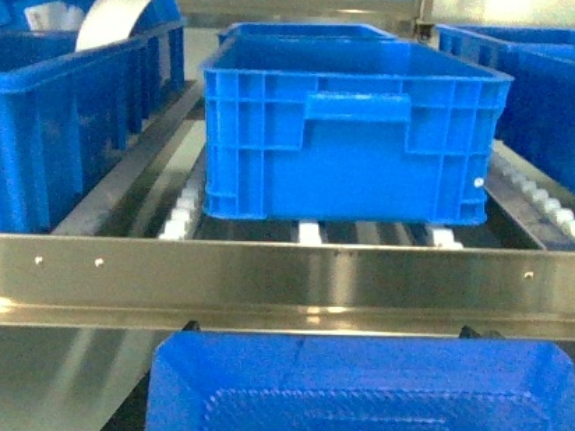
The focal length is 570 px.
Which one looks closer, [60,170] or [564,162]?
[60,170]

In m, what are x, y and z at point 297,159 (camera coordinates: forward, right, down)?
(0.587, 0.011, -0.058)

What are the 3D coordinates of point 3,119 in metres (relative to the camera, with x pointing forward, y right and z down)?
(0.484, -0.245, -0.083)

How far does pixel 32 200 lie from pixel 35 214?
0.054 feet

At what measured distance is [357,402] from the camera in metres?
0.065

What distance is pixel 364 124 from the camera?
569 millimetres

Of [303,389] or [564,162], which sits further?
[564,162]

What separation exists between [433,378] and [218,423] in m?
0.026

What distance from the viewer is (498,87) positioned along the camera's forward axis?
0.557 metres

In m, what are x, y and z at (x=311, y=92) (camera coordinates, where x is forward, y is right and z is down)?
(0.547, 0.023, -0.119)

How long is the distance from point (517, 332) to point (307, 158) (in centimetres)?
27.3

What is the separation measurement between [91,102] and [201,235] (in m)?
0.212

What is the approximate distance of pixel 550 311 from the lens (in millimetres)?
559

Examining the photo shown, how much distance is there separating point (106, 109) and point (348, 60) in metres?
0.416

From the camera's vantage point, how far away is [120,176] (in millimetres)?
688

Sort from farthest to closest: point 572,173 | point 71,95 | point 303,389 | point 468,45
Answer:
point 468,45, point 572,173, point 71,95, point 303,389

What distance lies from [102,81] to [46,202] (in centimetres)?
23.1

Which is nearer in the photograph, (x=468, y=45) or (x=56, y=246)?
(x=56, y=246)

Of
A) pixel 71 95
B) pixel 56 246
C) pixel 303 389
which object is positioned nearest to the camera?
pixel 303 389

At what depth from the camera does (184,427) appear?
65 mm

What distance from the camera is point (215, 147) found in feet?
1.885

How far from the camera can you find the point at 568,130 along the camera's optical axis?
0.751 metres

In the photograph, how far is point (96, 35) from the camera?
33.89 inches
